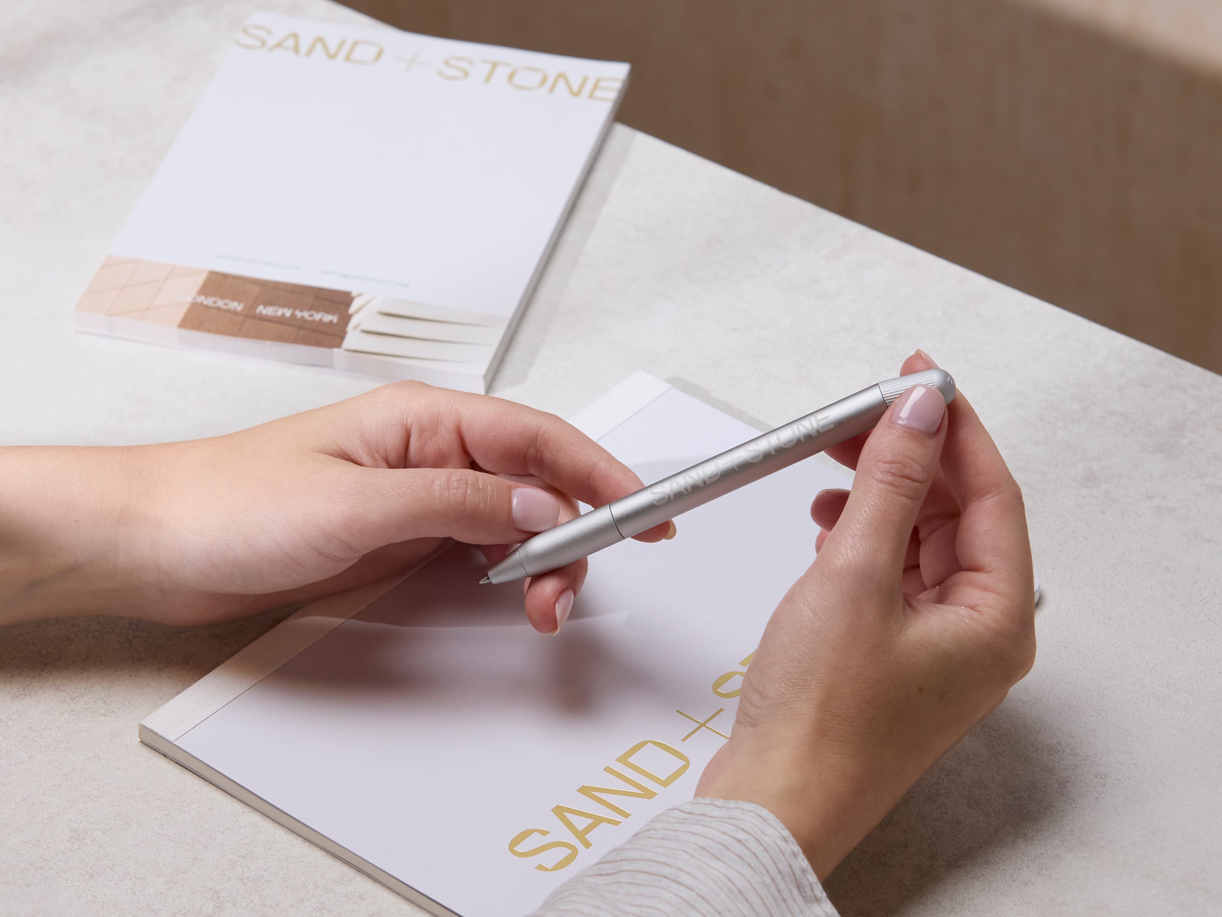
> Estimate depth: pixel (53, 277). Answer in millimetres. Just the number.
592
> Which is more close to camera, pixel (1103, 484) or pixel (998, 606)?
pixel (998, 606)
> Estimate how far from the lens the silver aluminium pen is. Answer in millimetres. Just the number.
465
> Distance of pixel (231, 507) from the lens, in millimetres? Just the number.
482
> distance the silver aluminium pen at (711, 479) and pixel (53, 277)
Answer in millimetres. Just the number.
259
> Could you tell me how far apart pixel (231, 507) and pixel (1103, 484) really are, in millimetres? Just the number.
259
